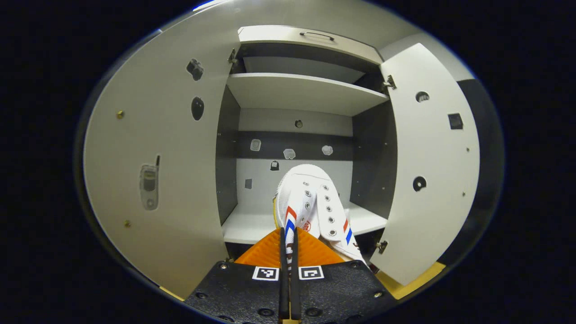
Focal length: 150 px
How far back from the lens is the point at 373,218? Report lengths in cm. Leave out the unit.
45.3
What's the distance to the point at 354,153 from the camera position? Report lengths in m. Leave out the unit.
0.709
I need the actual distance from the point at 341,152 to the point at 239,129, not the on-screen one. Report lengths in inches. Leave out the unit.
21.6
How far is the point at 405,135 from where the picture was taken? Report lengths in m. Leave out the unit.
0.350
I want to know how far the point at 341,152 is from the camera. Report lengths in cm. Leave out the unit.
74.5
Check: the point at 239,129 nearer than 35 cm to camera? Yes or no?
No
